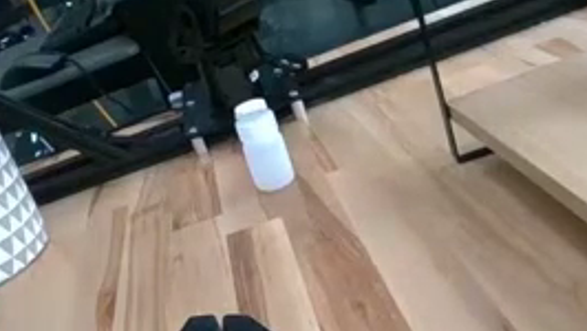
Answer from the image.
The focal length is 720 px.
Estimate how far from the lens pixel (252, 276) is. Answer in a sentence. -> The distance from the camera to pixel (252, 276) is 47.1 cm.
How far off is pixel (510, 144) from whoever took this picture? Answer in a sentence. -> Seen from the camera, pixel (510, 144) lies at a depth of 43.5 cm.
Compute the depth of pixel (369, 47) in camera coordinates. Answer in a sentence. -> In camera coordinates, pixel (369, 47) has a depth of 81.0 cm.
What's the length of the vector from pixel (510, 144) to pixel (550, 223)? Answer in a sentence. -> The straight-line distance between pixel (510, 144) and pixel (550, 223) is 5.0 cm.
Say which is nearer to the lens: pixel (3, 82) or pixel (148, 228). Answer in a sentence. -> Between pixel (148, 228) and pixel (3, 82), the nearer to the camera turns out to be pixel (148, 228).
dist pixel (148, 228) to pixel (162, 237)? Answer in a sentence. -> The estimated distance from pixel (162, 237) to pixel (148, 228) is 3.1 cm.
How far apart are pixel (369, 47) and pixel (3, 82) in real space, point to point? Answer in a sentence. -> The distance separating pixel (369, 47) and pixel (3, 82) is roughly 58.8 cm.
From where the camera sits, does pixel (550, 223) lie nearer than pixel (162, 237)? -> Yes
